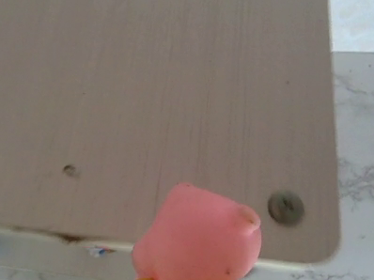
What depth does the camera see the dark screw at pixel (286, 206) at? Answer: 5.1 inches.
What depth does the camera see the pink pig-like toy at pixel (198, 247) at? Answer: 3.3 inches.
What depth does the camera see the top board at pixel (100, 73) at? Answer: 5.9 inches.
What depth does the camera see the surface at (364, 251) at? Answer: 18.9 inches.
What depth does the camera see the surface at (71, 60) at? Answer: 5.9 inches.
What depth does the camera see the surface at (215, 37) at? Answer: 6.3 inches.
